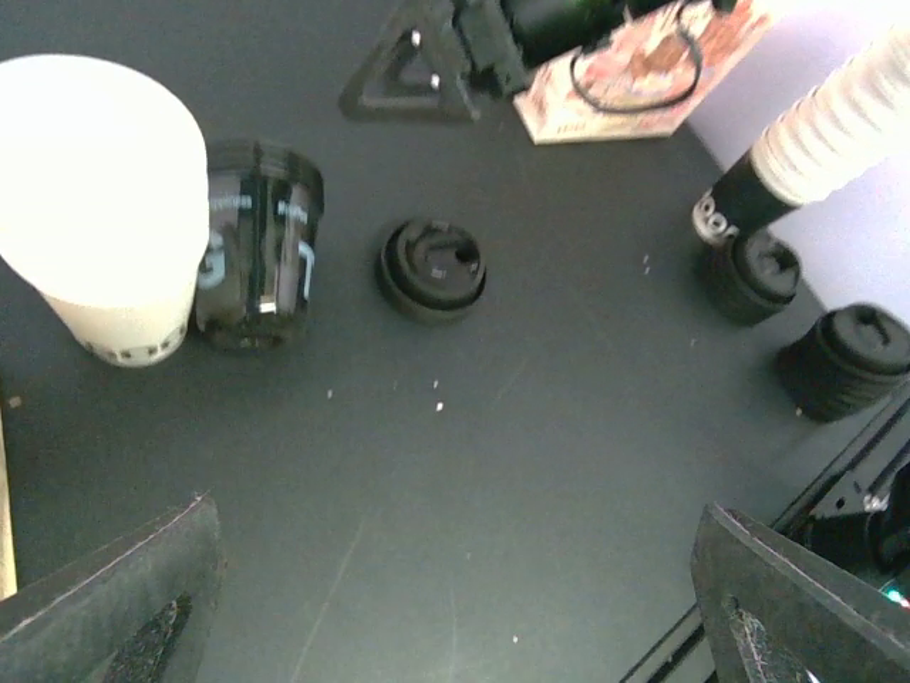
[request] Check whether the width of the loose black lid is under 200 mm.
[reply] Yes
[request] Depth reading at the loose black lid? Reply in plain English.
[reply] Somewhere near 419 mm.
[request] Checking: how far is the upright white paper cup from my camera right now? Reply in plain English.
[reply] 210 mm.
